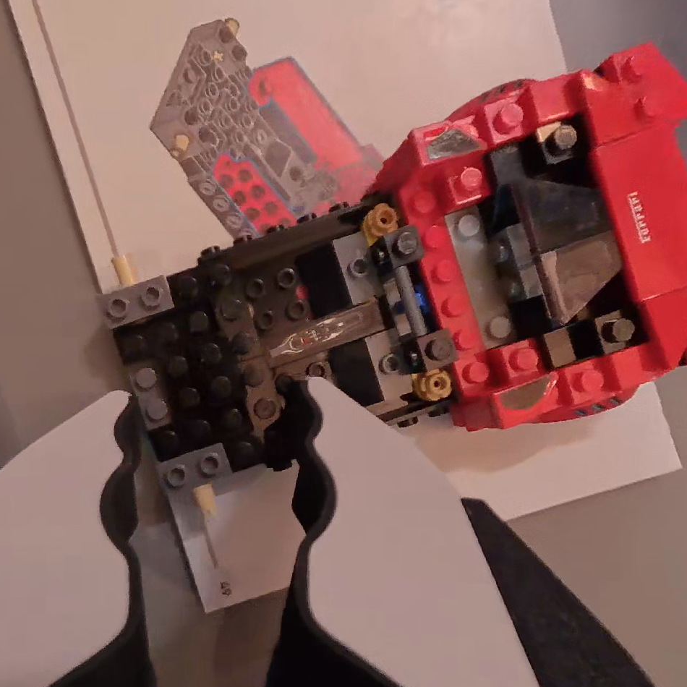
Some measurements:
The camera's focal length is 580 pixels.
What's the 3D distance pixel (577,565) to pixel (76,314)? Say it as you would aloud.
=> fifteen centimetres
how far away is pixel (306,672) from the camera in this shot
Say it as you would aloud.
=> seven centimetres
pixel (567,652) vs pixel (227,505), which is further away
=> pixel (227,505)
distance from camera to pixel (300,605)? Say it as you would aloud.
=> seven centimetres
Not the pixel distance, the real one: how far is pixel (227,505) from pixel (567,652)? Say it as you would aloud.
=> nine centimetres
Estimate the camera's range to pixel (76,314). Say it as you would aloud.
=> fourteen centimetres
